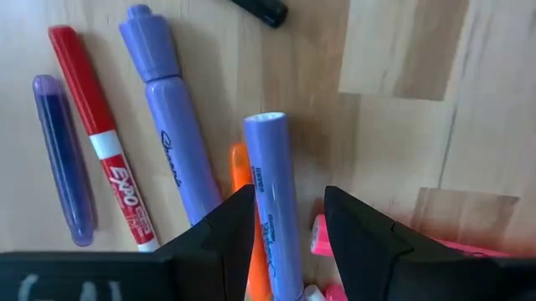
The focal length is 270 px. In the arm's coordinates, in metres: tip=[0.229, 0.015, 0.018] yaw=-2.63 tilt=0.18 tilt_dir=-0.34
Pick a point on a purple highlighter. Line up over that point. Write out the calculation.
Purple highlighter: at (276, 200)
Going straight down, the gripper lands at: (295, 194)
Offset right in the image ≈ -0.008 m
Offset up in the image ≈ -0.002 m
Image right, in the arm's axes = (cos(yaw), sin(yaw)) = (cos(-2.63), sin(-2.63)) = (-0.872, -0.490)
Image up, in the arm's axes = (-sin(yaw), cos(yaw)) = (0.490, -0.872)
Move = offset right × image right + offset up × image up = -0.008 × (-0.872, -0.490) + (-0.002) × (0.490, -0.872) = (0.006, 0.006) m
Goal = tip + move = (0.229, 0.015) + (0.006, 0.006) = (0.235, 0.021) m
Length of the move = √(0.006² + 0.006²) = 0.008 m
Lined up to begin with (within 0.02 m)? 0.008 < 0.02, so yes
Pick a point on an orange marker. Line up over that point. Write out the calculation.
Orange marker: at (240, 167)
Going straight down, the gripper lands at: (295, 194)
Offset right in the image ≈ -0.026 m
Offset up in the image ≈ 0.010 m
Image right, in the arm's axes = (cos(yaw), sin(yaw)) = (cos(-2.63), sin(-2.63)) = (-0.872, -0.490)
Image up, in the arm's axes = (-sin(yaw), cos(yaw)) = (0.490, -0.872)
Move = offset right × image right + offset up × image up = -0.026 × (-0.872, -0.490) + 0.010 × (0.490, -0.872) = (0.028, 0.004) m
Goal = tip + move = (0.229, 0.015) + (0.028, 0.004) = (0.257, 0.019) m
Length of the move = √(0.028² + 0.004²) = 0.028 m
Lined up to begin with (within 0.02 m)? 0.028 ≥ 0.02, so no
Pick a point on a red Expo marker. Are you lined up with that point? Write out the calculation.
Red Expo marker: at (100, 147)
Going straight down, the gripper lands at: (295, 194)
Offset right in the image ≈ -0.092 m
Offset up in the image ≈ 0.018 m
Image right, in the arm's axes = (cos(yaw), sin(yaw)) = (cos(-2.63), sin(-2.63)) = (-0.872, -0.490)
Image up, in the arm's axes = (-sin(yaw), cos(yaw)) = (0.490, -0.872)
Move = offset right × image right + offset up × image up = -0.092 × (-0.872, -0.490) + 0.018 × (0.490, -0.872) = (0.089, 0.029) m
Goal = tip + move = (0.229, 0.015) + (0.089, 0.029) = (0.318, 0.044) m
Length of the move = √(0.089² + 0.029²) = 0.094 m
Lined up (within 0.02 m)? 0.094 ≥ 0.02, so no
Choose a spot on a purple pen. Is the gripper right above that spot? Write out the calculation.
Purple pen: at (60, 159)
Going straight down, the gripper lands at: (295, 194)
Offset right in the image ≈ -0.114 m
Offset up in the image ≈ 0.012 m
Image right, in the arm's axes = (cos(yaw), sin(yaw)) = (cos(-2.63), sin(-2.63)) = (-0.872, -0.490)
Image up, in the arm's axes = (-sin(yaw), cos(yaw)) = (0.490, -0.872)
Move = offset right × image right + offset up × image up = -0.114 × (-0.872, -0.490) + 0.012 × (0.490, -0.872) = (0.105, 0.045) m
Goal = tip + move = (0.229, 0.015) + (0.105, 0.045) = (0.334, 0.060) m
Length of the move = √(0.105² + 0.045²) = 0.114 m
Lined up (within 0.02 m)? 0.114 ≥ 0.02, so no
